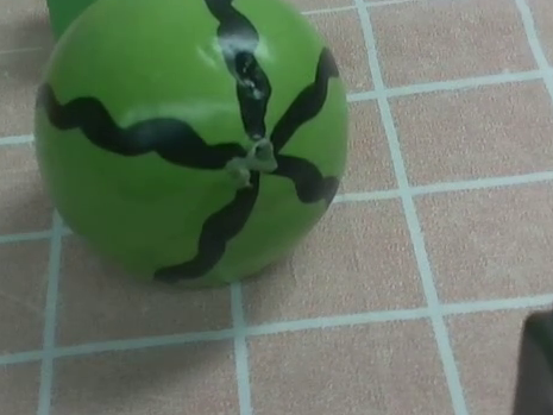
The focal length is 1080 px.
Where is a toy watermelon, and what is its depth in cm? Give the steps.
Location: (190, 129)
Endpoints: (36, 127), (346, 127)
Span in the image = 346 - 36 = 310 px
True span ≈ 7.3 cm
Distance from the camera = focal length · true span / span in the image = 1080 · 7.3 / 310 = 25.4 cm
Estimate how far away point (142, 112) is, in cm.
23.3
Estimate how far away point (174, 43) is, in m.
0.236
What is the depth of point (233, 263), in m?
0.255
